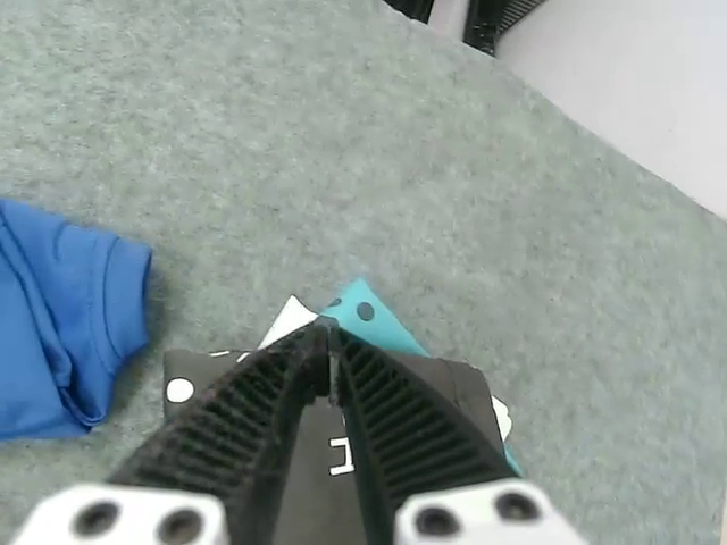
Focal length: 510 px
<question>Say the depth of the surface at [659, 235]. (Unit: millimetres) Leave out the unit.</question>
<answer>427</answer>
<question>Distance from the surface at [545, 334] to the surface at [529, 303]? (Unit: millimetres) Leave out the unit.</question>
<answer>25</answer>
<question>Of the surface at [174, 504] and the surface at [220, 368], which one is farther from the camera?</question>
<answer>surface at [220, 368]</answer>
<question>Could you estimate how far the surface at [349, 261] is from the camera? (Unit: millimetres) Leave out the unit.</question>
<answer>317</answer>
